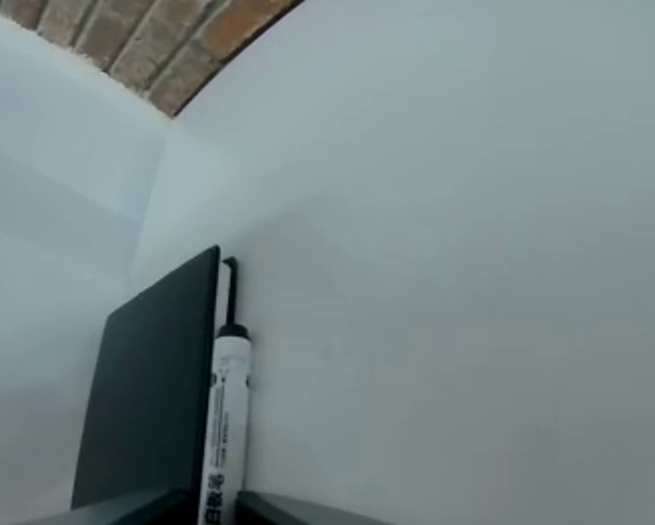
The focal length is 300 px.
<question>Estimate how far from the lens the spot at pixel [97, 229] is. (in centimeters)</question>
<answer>26.6</answer>
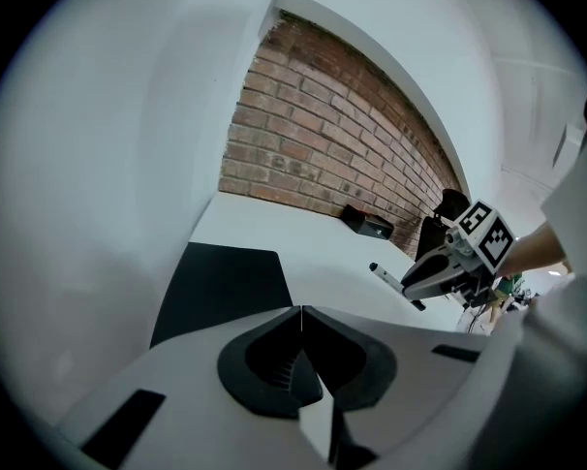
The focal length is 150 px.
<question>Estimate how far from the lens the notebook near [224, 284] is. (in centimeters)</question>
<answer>16.7</answer>
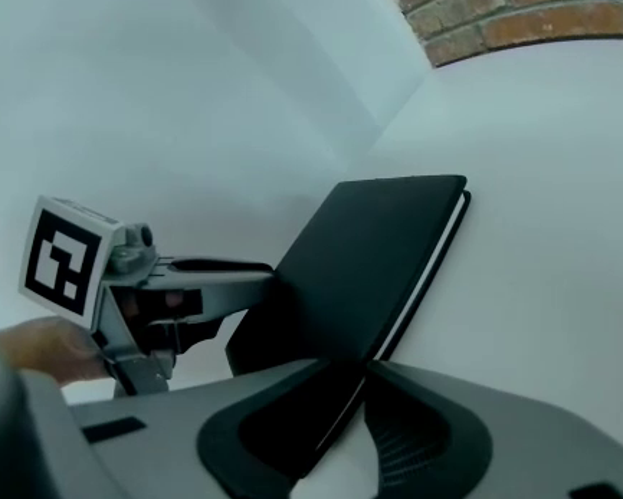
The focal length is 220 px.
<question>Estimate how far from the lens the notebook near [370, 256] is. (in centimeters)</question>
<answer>14.0</answer>
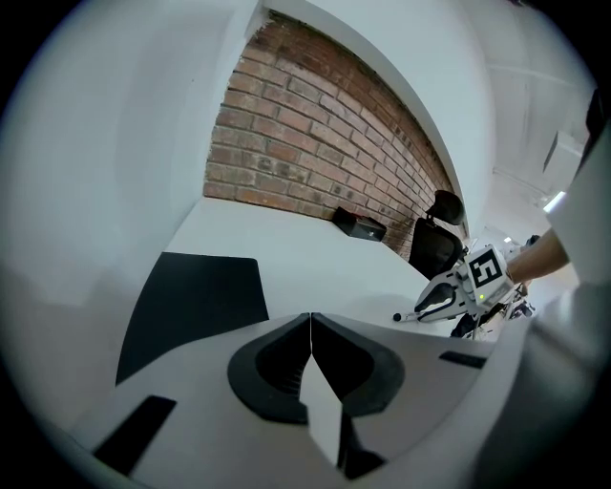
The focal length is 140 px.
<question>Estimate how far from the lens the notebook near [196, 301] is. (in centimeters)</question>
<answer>13.0</answer>
